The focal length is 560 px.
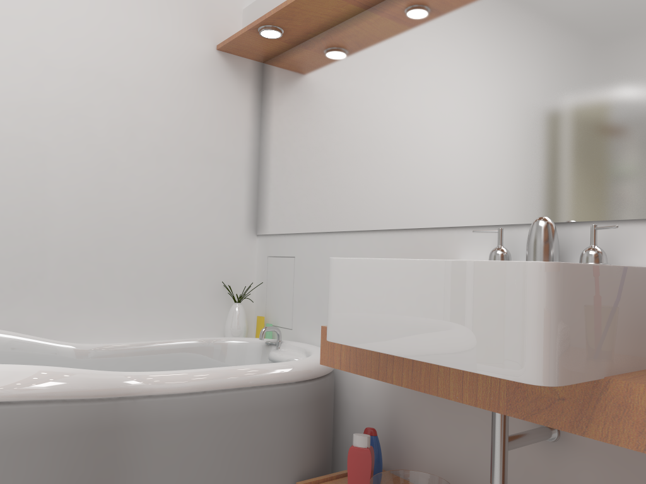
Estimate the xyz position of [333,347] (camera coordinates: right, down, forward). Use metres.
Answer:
(0.03, 0.33, 1.73)

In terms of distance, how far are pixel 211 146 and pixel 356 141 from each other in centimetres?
81

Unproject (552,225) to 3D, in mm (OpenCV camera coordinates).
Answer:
(601, -44, 1467)

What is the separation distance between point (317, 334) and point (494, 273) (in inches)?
56.2

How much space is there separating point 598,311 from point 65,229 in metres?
2.01

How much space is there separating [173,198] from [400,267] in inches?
62.9

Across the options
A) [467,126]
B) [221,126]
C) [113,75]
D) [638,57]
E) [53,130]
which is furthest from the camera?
[221,126]

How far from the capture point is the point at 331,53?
241cm

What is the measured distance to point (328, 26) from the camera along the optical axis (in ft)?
7.87

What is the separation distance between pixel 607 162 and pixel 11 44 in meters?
2.16

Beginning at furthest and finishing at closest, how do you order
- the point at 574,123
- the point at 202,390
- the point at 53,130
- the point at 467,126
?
the point at 53,130, the point at 467,126, the point at 202,390, the point at 574,123

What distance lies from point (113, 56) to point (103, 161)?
462mm

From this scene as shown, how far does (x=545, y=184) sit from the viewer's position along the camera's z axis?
1570mm

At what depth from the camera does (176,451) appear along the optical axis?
1.64 metres

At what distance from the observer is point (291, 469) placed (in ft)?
6.08

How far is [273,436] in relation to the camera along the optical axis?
5.95ft

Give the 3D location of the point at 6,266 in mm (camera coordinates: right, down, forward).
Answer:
(-1224, 96, 2164)

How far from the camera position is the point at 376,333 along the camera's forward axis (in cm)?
130

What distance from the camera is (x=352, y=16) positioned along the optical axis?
229 centimetres

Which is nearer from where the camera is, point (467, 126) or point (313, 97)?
point (467, 126)

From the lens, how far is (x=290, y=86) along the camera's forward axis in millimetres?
2651

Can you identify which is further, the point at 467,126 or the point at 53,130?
the point at 53,130

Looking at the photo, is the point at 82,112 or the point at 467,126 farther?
the point at 82,112
